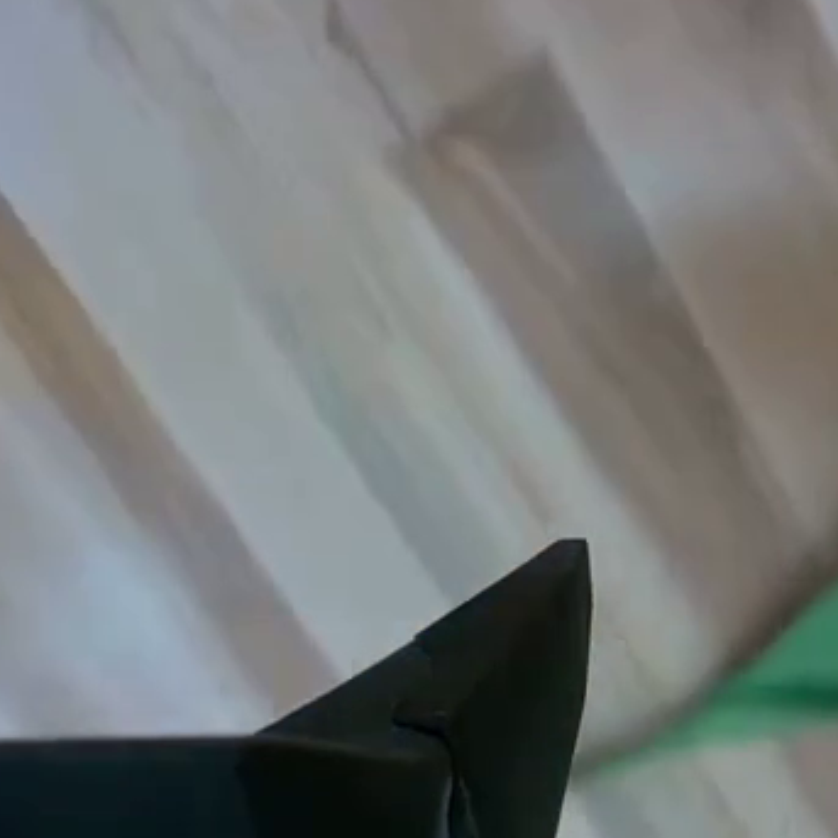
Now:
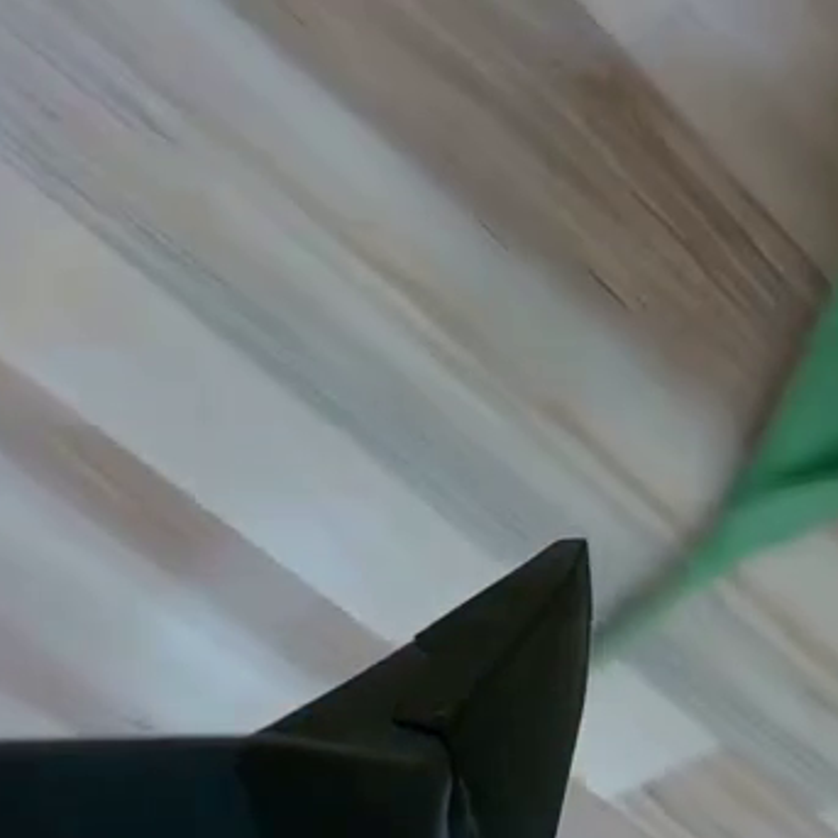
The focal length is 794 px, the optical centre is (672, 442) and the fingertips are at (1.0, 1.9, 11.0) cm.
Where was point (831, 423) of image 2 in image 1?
[800, 664]
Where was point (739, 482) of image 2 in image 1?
[718, 686]
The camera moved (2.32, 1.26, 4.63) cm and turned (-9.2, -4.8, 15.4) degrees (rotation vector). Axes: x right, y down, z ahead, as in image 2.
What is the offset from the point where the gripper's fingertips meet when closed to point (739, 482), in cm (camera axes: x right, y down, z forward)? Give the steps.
Same point in image 1: (718, 686)
Lens distortion: small
With the camera's turn undone = (718, 686) rotated by (9.2, 4.8, -15.4) degrees = (827, 526)
Parallax in x = 827 - 739 = 88 px
Pixels from centre = 827 - 672 = 155 px
Depth = (focal length * move right - pixels from centre * move ahead) / parallax = (794 * 2.32 - 155 * 4.63) / 88 = (1842.08 - 717.65) / 88 = 1124.43 / 88 = 12.8 cm
Right of the camera = (x - centre x) * depth / focal length = (739 - 672) * 12.8 / 794 = 1.1 cm
Down from the camera = (y - centre y) * depth / focal length = (482 - 442) * 12.8 / 794 = 0.6 cm
Offset = (right, down, depth) - fingertips = (1.1, 0.6, 12.8) - (1.0, 1.9, 11.0) = (0.1, -1.3, 1.8) cm
Between the fingers? no
